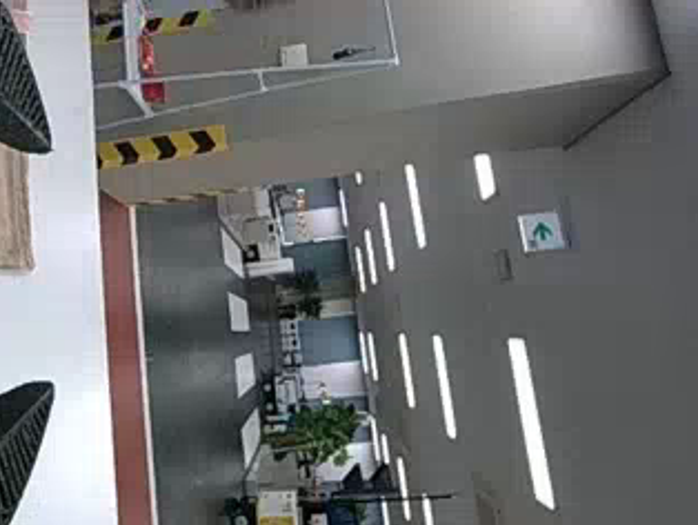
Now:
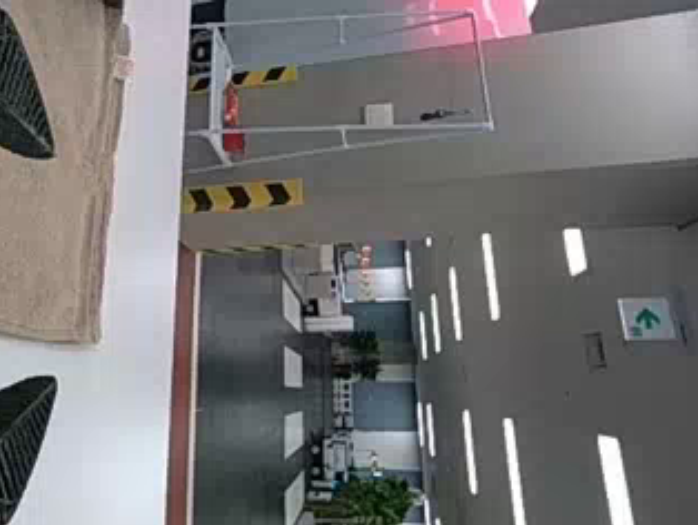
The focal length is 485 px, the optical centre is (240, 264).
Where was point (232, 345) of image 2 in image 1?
[176, 297]
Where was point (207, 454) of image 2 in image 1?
[162, 400]
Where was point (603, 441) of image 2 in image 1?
[512, 343]
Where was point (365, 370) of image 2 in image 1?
[309, 308]
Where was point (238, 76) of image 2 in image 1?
[152, 23]
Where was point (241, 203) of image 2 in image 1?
[167, 153]
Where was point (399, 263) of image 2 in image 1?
[333, 203]
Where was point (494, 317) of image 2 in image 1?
[421, 245]
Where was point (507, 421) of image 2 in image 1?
[436, 338]
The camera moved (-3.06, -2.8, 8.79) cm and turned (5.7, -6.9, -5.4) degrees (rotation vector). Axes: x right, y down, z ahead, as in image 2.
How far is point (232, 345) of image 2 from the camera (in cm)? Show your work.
Match in image 1: (176, 297)
Lens distortion: small
With the camera's turn undone = (176, 297) rotated by (-5.7, 6.9, 5.4) degrees = (229, 342)
Parallax in x = 229 - 232 = -3 px, too small to triangulate
Depth ≈ 408.6 cm
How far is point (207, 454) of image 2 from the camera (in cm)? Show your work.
Match in image 1: (162, 400)
Lens distortion: small
With the camera's turn undone = (162, 400) rotated by (-5.7, 6.9, 5.4) degrees = (205, 446)
Parallax in y = 446 - 454 = -8 px, too small to triangulate
Depth ≈ 331.0 cm
